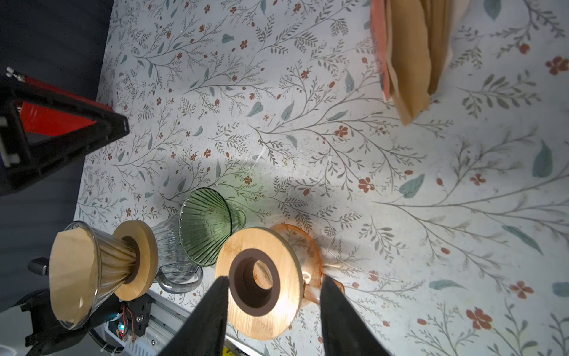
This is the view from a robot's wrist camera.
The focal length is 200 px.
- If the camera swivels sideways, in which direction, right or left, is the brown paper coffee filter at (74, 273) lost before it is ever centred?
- right
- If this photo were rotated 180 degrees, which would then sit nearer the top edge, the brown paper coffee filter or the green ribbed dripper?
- the brown paper coffee filter
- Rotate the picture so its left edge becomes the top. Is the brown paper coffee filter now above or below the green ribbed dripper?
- above
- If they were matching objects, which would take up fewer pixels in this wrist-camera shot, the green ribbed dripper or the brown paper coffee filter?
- the green ribbed dripper
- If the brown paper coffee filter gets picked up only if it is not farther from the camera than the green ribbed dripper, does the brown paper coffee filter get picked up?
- yes
